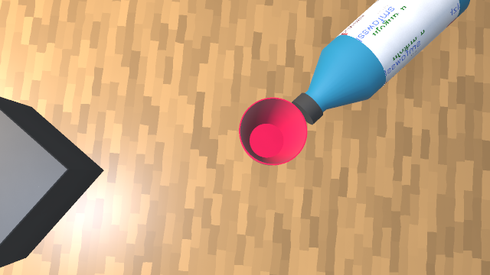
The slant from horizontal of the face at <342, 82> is 30 degrees.
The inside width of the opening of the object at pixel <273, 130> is 5 cm.
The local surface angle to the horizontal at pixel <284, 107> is 87 degrees.
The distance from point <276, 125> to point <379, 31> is 13 cm.
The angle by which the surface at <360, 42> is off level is 21 degrees.
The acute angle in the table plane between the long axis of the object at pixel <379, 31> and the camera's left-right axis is 42 degrees.
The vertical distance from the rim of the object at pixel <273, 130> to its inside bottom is 8 cm.
